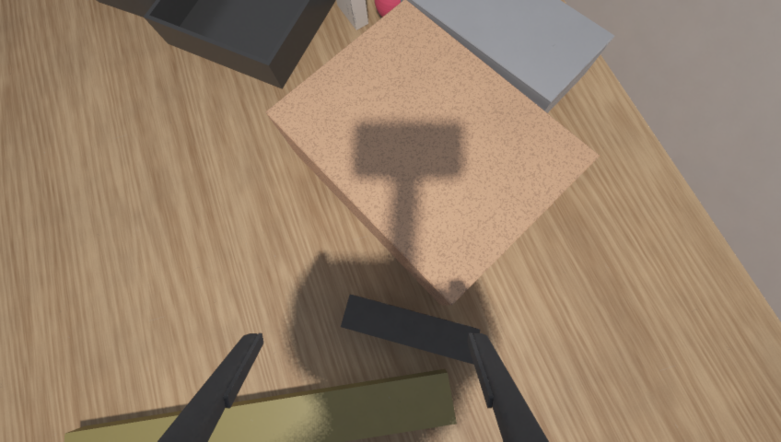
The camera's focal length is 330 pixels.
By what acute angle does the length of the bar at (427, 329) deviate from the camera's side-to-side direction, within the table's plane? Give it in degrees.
15 degrees
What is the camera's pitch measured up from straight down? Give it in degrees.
14 degrees
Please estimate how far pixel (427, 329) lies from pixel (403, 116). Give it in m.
0.140 m
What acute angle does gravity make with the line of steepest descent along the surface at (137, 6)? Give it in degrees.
0 degrees
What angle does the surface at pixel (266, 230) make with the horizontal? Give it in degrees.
0 degrees
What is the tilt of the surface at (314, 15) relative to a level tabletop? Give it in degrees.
90 degrees
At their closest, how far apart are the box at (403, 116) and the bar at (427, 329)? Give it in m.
0.009 m
